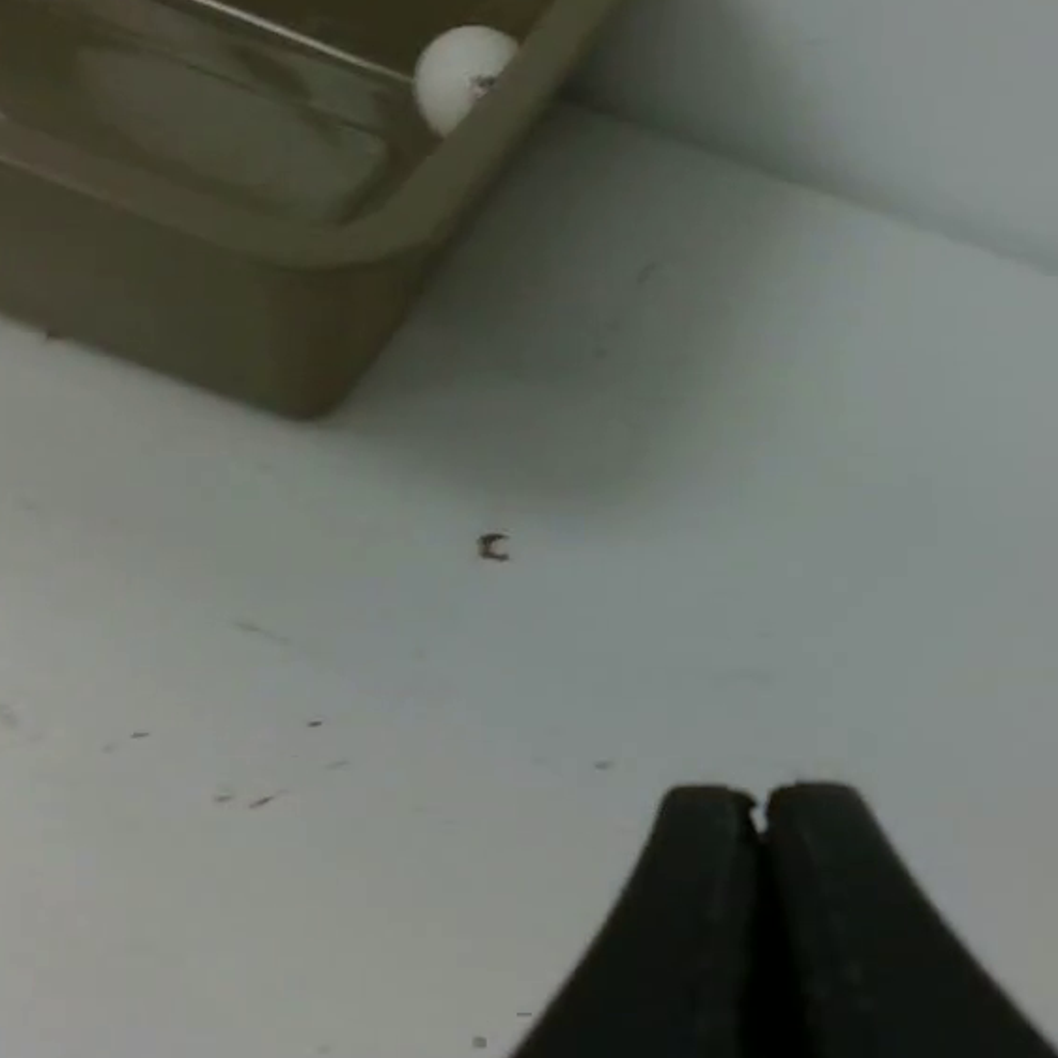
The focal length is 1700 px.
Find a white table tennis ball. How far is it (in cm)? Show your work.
Position in the image: (470, 44)
Edge pixels: (421, 110), (493, 28)
Apparent size = sqrt((493 - 421)**2 + (110 - 28)**2) = 109 px
Real size ~ 3.6 cm
Depth = focal length * real size / apparent size = 1700 * 3.6 / 109 = 56.1 cm
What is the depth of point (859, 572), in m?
0.482
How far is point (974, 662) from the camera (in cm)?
46.7
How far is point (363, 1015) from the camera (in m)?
0.367
